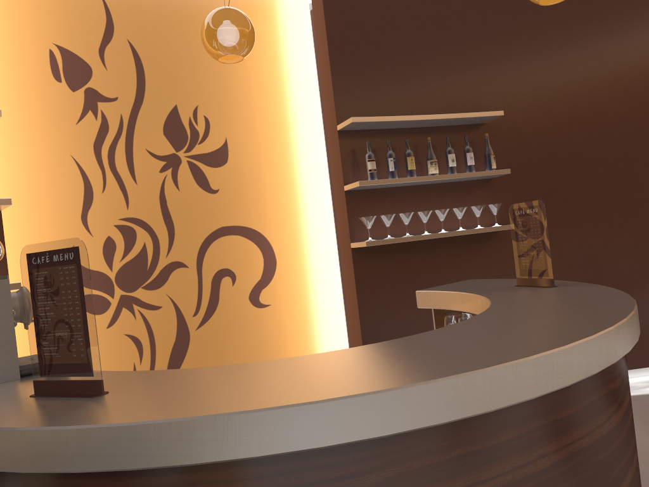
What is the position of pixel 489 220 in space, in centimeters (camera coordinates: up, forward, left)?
(18, 449, -132)

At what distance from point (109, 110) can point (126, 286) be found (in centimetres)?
128

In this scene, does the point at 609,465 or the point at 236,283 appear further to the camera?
the point at 236,283

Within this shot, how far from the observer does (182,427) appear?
1.15m

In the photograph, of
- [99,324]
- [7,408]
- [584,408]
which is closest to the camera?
[7,408]

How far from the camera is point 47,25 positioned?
388 centimetres

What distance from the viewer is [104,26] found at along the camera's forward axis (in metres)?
4.07

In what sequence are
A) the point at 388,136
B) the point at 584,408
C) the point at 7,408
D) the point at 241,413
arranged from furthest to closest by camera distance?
the point at 388,136, the point at 584,408, the point at 7,408, the point at 241,413

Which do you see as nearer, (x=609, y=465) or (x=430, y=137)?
(x=609, y=465)

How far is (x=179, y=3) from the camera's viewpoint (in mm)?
4362

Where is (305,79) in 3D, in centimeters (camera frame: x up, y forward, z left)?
(143, 489, 16)

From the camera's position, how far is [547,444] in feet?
4.65

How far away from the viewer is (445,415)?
1.23 meters

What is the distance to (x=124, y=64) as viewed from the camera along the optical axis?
13.5ft

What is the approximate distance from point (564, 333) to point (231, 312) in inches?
126

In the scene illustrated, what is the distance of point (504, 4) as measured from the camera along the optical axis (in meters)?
4.57

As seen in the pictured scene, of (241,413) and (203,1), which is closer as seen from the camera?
(241,413)

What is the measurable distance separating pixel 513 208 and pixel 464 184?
1.66 metres

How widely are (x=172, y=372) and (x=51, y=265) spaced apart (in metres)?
0.45

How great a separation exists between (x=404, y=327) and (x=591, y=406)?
2705 millimetres

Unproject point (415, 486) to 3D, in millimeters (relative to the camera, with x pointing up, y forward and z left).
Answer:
(-544, 1257, -203)

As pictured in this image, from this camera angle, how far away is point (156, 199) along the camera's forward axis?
4183 millimetres

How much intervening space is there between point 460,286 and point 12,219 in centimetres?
290
